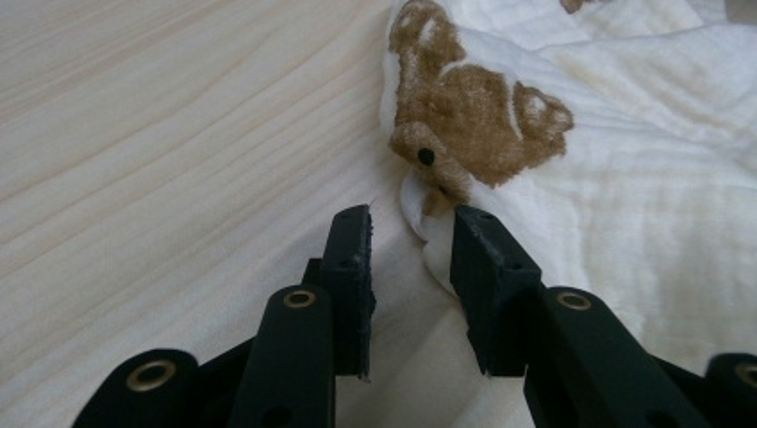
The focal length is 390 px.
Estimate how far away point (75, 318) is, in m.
0.110
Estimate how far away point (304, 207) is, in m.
0.127
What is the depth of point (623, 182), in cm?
10.5
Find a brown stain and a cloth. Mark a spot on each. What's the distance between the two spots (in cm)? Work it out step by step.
Brown stain: pixel (456, 102), depth ≈ 9.6 cm
Cloth: pixel (568, 120), depth ≈ 9.6 cm
Difference in the image plane ≈ 2.9 cm
Depth difference = 9.6 - 9.6 = 0.0 cm
Total distance = √(difference in the image plane² + depth difference²) = √(2.9² + 0.0²) = 2.9 cm
